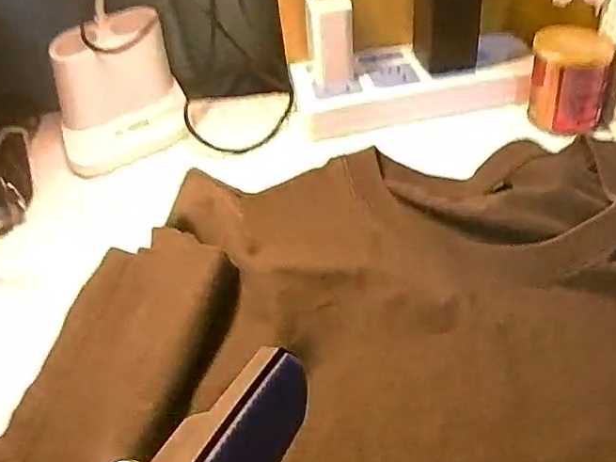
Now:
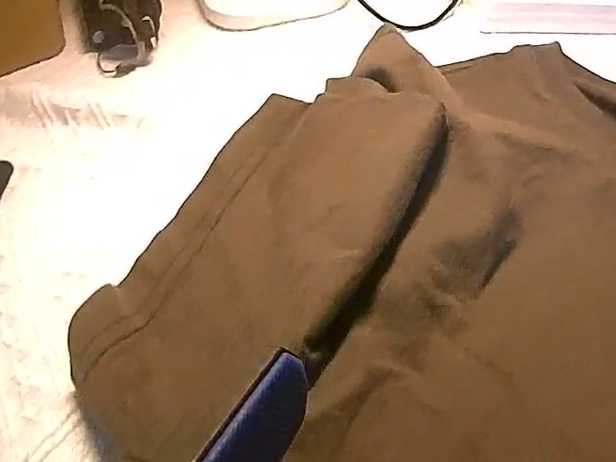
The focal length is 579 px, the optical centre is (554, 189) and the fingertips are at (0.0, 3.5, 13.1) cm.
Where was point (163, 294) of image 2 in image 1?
[32, 439]
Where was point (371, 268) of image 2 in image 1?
[167, 416]
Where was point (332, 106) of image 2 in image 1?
[147, 260]
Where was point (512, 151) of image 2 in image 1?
[297, 283]
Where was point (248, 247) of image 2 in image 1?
[89, 396]
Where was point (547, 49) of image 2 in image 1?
[362, 156]
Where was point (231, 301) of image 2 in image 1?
[78, 442]
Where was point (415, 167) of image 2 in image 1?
[199, 317]
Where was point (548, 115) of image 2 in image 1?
[350, 233]
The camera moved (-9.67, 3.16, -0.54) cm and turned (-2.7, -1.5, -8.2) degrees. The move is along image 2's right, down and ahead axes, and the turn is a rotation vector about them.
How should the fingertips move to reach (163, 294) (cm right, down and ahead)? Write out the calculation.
In image 1: (32, 439)
Lens distortion: too large to triangulate
Depth by eye: about 17.1 cm
Right of the camera: about -14.1 cm
Down from the camera: about 3.8 cm
Offset = (right, down, depth) - fingertips = (-14.1, 3.8, 17.1) - (0.0, 3.5, 13.1) = (-14.1, 0.3, 4.0) cm
Between the fingers? no
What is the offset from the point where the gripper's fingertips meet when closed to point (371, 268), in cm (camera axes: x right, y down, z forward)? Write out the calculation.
In image 1: (167, 416)
Lens distortion: too large to triangulate
Depth by eye: about 20.0 cm
Right of the camera: about -6.6 cm
Down from the camera: about 2.8 cm
Offset = (right, down, depth) - fingertips = (-6.6, 2.8, 20.0) - (0.0, 3.5, 13.1) = (-6.6, -0.7, 6.9) cm
Between the fingers? no
